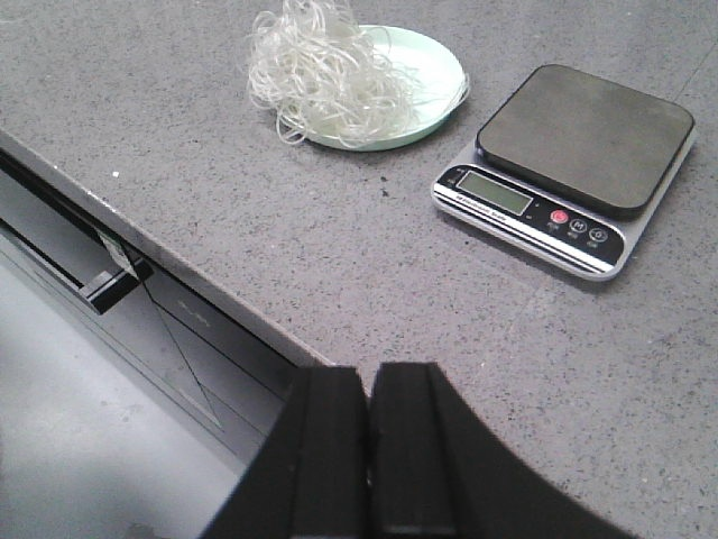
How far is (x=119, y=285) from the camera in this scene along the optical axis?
686 mm

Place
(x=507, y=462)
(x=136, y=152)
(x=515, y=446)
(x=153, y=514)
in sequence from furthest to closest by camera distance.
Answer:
(x=153, y=514)
(x=136, y=152)
(x=515, y=446)
(x=507, y=462)

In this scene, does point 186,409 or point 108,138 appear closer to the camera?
point 108,138

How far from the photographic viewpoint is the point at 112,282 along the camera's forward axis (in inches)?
26.91

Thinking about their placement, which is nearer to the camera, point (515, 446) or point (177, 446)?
point (515, 446)

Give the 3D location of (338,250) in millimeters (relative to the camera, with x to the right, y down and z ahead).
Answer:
(-13, -4, 416)

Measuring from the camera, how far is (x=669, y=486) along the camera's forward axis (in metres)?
0.31

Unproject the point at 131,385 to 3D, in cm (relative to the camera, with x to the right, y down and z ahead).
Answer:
(-51.8, 29.9, 129.0)

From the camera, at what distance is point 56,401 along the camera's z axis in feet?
4.16

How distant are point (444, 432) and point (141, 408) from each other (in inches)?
51.38

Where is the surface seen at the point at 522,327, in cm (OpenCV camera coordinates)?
(11.2, 4.7, 37.1)

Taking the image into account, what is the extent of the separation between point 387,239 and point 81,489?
1054mm

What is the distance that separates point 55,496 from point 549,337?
1155mm

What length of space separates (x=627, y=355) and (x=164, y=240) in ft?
1.11

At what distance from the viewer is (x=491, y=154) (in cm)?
42.8

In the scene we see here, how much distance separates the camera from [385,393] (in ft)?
0.33

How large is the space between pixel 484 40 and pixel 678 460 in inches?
17.56

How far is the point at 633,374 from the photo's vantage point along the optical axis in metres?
0.35

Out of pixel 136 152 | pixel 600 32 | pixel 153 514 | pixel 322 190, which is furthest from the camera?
pixel 153 514

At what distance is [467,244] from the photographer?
417 millimetres

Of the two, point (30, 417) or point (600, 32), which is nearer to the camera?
point (600, 32)

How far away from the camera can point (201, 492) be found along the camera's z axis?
1.13 m

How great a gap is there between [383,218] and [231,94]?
0.720 ft
